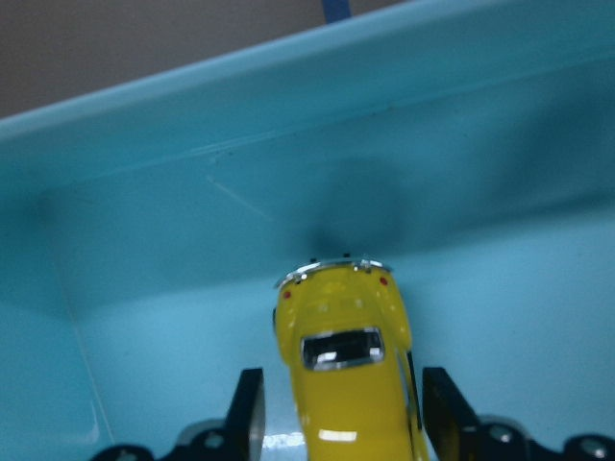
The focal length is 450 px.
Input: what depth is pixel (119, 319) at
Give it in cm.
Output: 21.6 cm
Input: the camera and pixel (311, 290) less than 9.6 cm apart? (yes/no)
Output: no
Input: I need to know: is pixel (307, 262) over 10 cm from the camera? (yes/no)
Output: yes
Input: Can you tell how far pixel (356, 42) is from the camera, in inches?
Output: 3.3 in
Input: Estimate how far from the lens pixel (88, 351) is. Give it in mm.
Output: 222 mm
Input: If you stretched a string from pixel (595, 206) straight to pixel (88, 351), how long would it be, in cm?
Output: 23.5 cm
